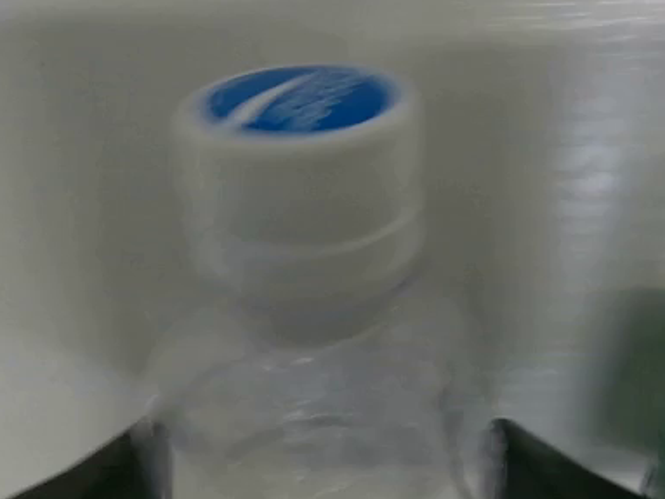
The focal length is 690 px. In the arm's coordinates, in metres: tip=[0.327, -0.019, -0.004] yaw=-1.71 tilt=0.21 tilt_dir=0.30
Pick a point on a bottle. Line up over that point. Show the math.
Bottle: at (322, 416)
Spot straight below the gripper: (324, 433)
Error right in the picture ≈ -0.001 m
Error up in the picture ≈ 0.012 m
Picture right, in the arm's axes = (cos(yaw), sin(yaw)) = (cos(-1.71), sin(-1.71)) = (-0.139, -0.990)
Picture up, in the arm's axes = (-sin(yaw), cos(yaw)) = (0.990, -0.139)
Move = error right * picture right + error up * picture up = -0.001 * (-0.139, -0.990) + 0.012 * (0.990, -0.139) = (0.012, -0.001) m
New position = tip + move = (0.327, -0.019) + (0.012, -0.001) = (0.339, -0.020) m
Length of the move = sqrt(0.012^2 + (-0.001)^2) = 0.012 m
Already lined up (within 0.02 m)? 0.012 < 0.02, so yes
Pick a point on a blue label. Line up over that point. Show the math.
Blue label: at (280, 99)
Spot straight below the gripper: (324, 433)
Error right in the picture ≈ -0.007 m
Error up in the picture ≈ 0.071 m
Picture right, in the arm's axes = (cos(yaw), sin(yaw)) = (cos(-1.71), sin(-1.71)) = (-0.139, -0.990)
Picture up, in the arm's axes = (-sin(yaw), cos(yaw)) = (0.990, -0.139)
Move = error right * picture right + error up * picture up = -0.007 * (-0.139, -0.990) + 0.071 * (0.990, -0.139) = (0.071, -0.003) m
New position = tip + move = (0.327, -0.019) + (0.071, -0.003) = (0.398, -0.022) m
Length of the move = sqrt(0.071^2 + (-0.003)^2) = 0.071 m
Already lined up (within 0.02 m)? 0.071 >= 0.02, so no
